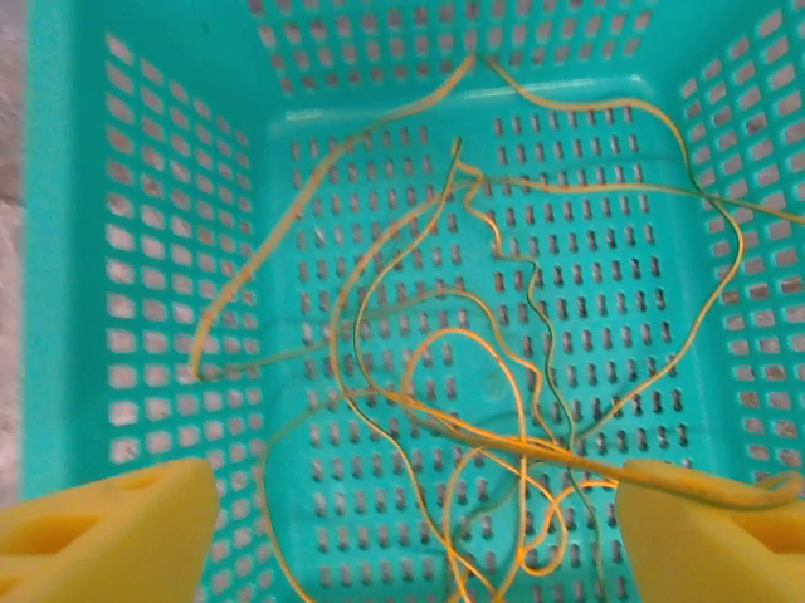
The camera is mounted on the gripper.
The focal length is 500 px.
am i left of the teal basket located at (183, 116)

No

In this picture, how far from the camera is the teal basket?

18.4 cm

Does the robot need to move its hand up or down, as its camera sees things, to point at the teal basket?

Up

